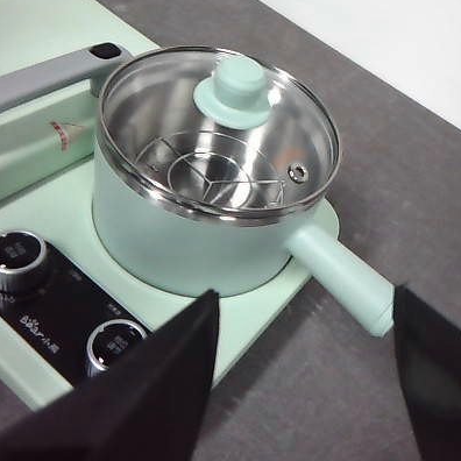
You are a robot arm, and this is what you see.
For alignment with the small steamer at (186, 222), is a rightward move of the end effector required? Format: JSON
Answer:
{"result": false}
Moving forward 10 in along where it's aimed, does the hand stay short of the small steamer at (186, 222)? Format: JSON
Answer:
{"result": false}
